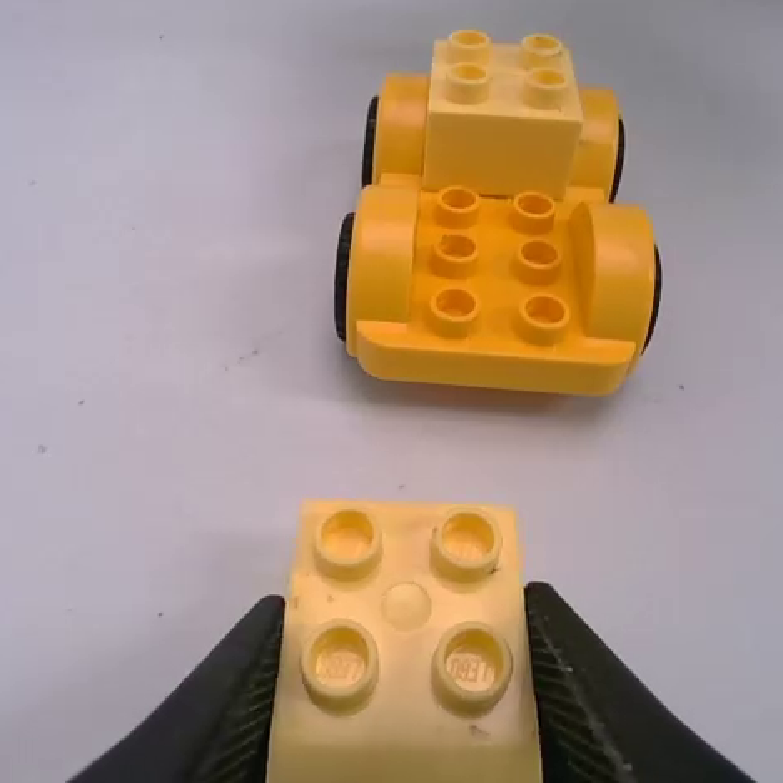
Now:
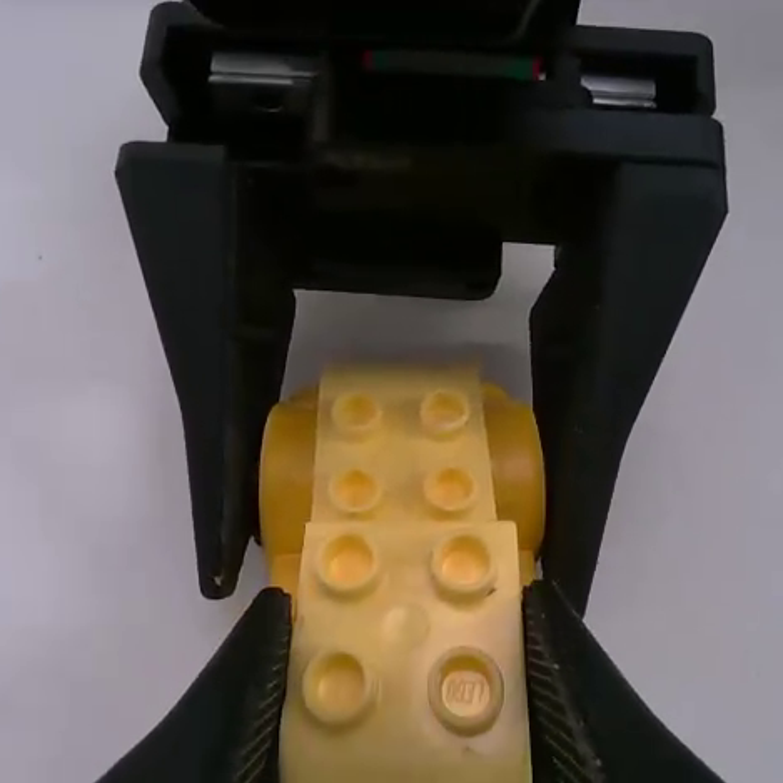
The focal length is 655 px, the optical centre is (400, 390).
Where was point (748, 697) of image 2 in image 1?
[780, 333]
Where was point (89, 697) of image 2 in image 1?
[210, 285]
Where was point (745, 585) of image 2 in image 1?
[780, 270]
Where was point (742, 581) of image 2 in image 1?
[777, 268]
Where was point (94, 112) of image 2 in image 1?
out of view
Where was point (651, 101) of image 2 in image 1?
out of view
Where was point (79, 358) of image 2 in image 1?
[197, 95]
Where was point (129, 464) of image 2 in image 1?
[241, 159]
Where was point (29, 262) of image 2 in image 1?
[152, 38]
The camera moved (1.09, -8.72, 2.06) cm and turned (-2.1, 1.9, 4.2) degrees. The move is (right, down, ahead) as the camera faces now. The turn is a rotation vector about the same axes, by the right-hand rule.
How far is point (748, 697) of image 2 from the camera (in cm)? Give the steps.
In image 1: (780, 333)
Lens distortion: small
Without the rotation = (780, 333) rotated by (2.1, -1.9, -4.2) degrees = (747, 283)
Shift in y = 283 - 697 = -414 px
Pixels from centre = 283 - 390 = -107 px
Depth = (focal length × move down - pixels from centre × move ahead) / shift = (655 × (-8.72) - (-107) × 2.06) / (-414) = (-5711.6 - (-220.42)) / (-414) = -5491.18 / (-414) = 13.3 cm
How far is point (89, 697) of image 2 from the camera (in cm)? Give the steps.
In image 1: (210, 285)
Lens distortion: small
Without the rotation = (210, 285) rotated by (2.1, -1.9, -4.2) degrees = (177, 274)
Shift in y = 274 - 697 = -423 px
Pixels from centre = 274 - 390 = -116 px
Depth = (focal length × move down - pixels from centre × move ahead) / shift = (655 × (-8.72) - (-116) × 2.06) / (-423) = (-5711.6 - (-238.96)) / (-423) = -5472.64 / (-423) = 12.9 cm
